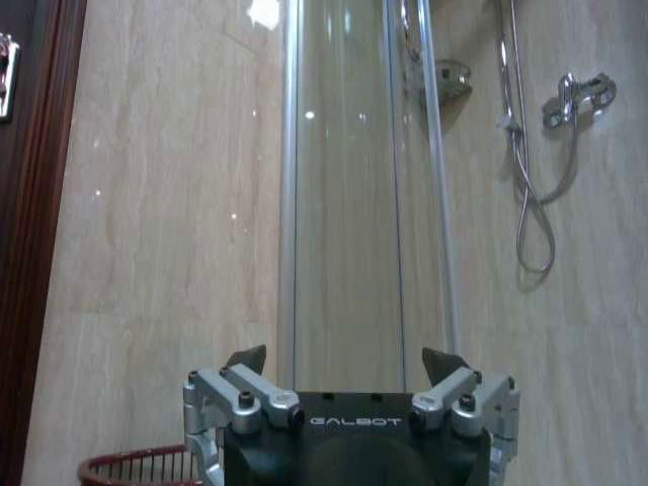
- depth from camera for pixel [163, 174]
(Unit: millimetres) A rough figure will do. Just the number.
= 753
- How far into the scene is pixel [65, 150], counting from the camera? (Unit: millimetres) A rough figure will do. Just the number.
= 625
- What's the distance from my viewpoint to pixel [398, 152]? (Unit: millimetres) A rough figure will do. Just the number.
= 703
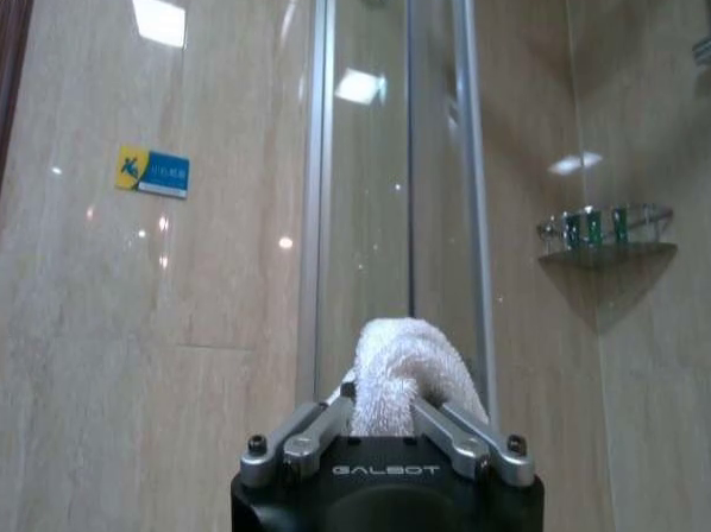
- depth from camera for pixel [704, 76]
(Unit: millimetres) A rough figure will do. Just the number.
= 936
- How far into the scene is pixel [155, 170], counting from the camera? (Unit: millimetres) A rough figure will do. Just the number.
= 729
- What's the distance from my viewpoint to pixel [277, 140]? (Unit: millimetres) A rough figure will do. Just the number.
= 832
